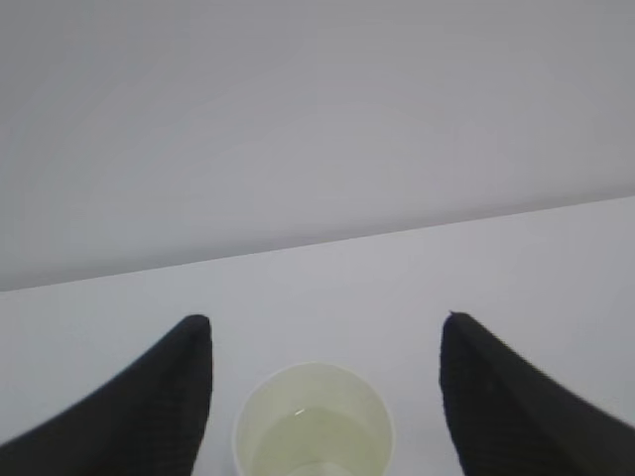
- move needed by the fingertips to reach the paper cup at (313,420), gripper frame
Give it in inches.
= left 0.2, down 4.5, forward 3.8
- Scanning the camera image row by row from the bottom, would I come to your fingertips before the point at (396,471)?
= no
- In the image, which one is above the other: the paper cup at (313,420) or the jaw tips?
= the jaw tips
